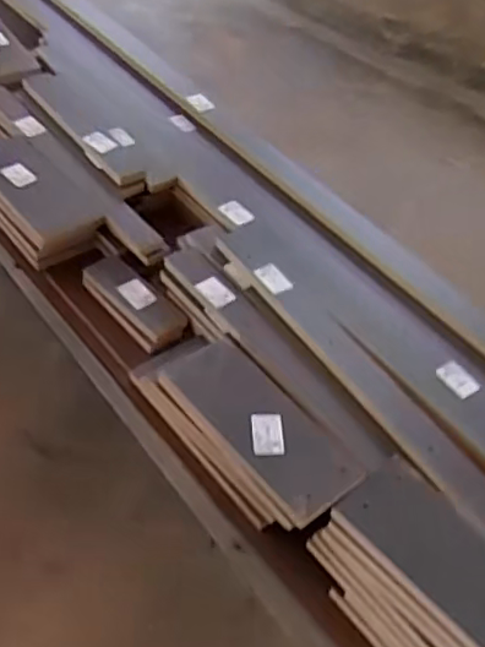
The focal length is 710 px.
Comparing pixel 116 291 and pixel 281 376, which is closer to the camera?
pixel 281 376

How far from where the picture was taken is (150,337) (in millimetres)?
1177

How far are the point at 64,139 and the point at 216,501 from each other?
859 mm

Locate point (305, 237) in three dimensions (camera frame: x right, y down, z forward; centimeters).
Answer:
(11.4, -15.4, 127.0)

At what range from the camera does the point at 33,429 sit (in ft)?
4.649

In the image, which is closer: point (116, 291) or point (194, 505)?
point (194, 505)

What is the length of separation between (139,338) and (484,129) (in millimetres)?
1502

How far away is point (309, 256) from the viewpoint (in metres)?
1.229

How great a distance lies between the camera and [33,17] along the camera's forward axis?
6.615ft

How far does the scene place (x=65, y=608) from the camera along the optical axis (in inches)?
45.37

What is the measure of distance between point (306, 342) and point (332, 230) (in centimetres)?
29.2

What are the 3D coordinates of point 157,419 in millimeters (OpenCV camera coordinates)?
(-129, 147, 1076)

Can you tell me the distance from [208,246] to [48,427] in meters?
0.507

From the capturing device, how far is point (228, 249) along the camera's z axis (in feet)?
3.959

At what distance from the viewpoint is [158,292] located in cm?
121.5

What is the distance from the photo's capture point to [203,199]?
4.481 feet

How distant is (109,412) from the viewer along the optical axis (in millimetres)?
1405

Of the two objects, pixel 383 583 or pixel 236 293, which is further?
pixel 236 293

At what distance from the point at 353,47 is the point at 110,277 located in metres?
1.691

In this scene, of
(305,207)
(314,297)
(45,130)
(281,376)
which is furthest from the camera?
(45,130)

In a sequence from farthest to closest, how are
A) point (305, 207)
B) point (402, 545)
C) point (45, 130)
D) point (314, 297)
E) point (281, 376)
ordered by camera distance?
1. point (45, 130)
2. point (305, 207)
3. point (314, 297)
4. point (281, 376)
5. point (402, 545)

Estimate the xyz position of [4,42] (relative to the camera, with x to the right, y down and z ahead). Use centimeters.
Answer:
(-59.3, -70.0, 181.7)

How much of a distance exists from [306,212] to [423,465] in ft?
1.934
